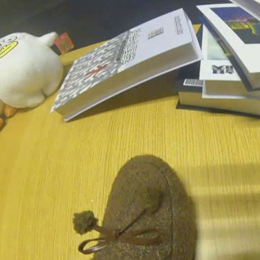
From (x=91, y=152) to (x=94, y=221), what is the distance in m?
0.164

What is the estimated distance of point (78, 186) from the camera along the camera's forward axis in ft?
1.002

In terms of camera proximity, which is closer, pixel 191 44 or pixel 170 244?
pixel 170 244

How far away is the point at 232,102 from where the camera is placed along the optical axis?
0.281 m

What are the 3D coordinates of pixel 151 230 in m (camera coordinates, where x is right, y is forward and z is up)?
(0.015, 0.164, -0.088)

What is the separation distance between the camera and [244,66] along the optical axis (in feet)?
0.719

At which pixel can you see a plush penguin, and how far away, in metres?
(4, 76), 0.406 metres

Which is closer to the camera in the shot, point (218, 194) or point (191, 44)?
point (218, 194)

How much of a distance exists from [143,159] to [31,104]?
0.346 m

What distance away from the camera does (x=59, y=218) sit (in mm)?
285

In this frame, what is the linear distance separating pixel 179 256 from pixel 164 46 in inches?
10.82

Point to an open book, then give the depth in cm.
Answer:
[125, 62], 31.8 cm

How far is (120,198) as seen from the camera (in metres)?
0.203

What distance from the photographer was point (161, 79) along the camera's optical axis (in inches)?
15.42

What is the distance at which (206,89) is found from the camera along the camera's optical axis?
0.886 feet

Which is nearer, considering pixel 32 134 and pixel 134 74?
pixel 134 74

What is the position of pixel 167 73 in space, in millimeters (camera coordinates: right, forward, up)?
(60, 398, 115)

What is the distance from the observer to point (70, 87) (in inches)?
15.27

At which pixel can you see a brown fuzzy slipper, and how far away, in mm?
[145, 236], 161 mm

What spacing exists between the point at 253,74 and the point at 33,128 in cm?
38.7
